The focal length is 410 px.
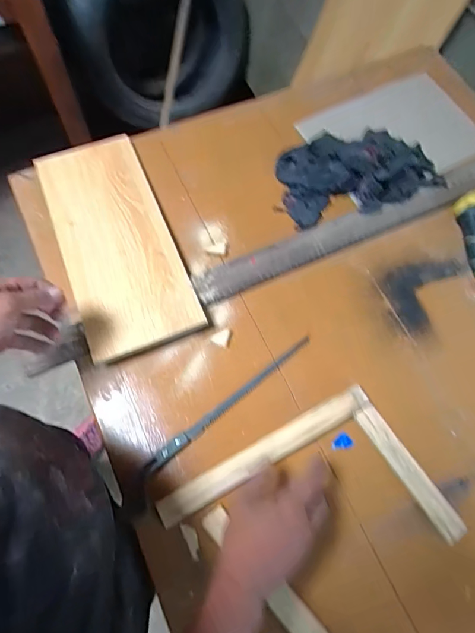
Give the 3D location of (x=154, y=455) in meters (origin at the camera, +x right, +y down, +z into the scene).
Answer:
(-0.105, 0.175, 0.513)

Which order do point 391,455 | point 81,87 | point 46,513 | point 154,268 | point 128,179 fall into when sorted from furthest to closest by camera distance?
point 81,87 > point 128,179 > point 154,268 > point 391,455 > point 46,513

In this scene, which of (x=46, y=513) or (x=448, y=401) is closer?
(x=46, y=513)

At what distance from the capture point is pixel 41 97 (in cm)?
130.3

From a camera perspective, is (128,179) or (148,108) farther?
(148,108)

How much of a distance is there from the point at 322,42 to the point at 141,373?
1.039 m

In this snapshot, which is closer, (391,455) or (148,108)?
(391,455)

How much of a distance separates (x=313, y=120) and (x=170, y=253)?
375mm

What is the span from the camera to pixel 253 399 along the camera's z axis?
1.814 feet

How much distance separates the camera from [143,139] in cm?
70.4

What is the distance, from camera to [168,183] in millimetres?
700

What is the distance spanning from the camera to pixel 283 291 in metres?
0.607

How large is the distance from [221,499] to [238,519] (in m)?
0.074

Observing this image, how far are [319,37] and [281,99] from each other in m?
0.511

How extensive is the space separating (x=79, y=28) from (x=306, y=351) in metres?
1.318

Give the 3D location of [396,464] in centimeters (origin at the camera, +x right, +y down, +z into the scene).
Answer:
(20.0, 18.7, 51.6)

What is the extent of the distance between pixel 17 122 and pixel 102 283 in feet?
3.951

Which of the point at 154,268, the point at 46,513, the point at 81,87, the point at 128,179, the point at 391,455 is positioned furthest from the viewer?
the point at 81,87

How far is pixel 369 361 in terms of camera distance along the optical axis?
58.1 centimetres

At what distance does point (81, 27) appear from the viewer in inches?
50.32

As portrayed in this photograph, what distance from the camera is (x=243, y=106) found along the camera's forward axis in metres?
0.755

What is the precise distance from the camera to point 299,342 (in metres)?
0.579

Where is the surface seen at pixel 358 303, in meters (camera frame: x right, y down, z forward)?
(0.180, -0.019, 0.606)
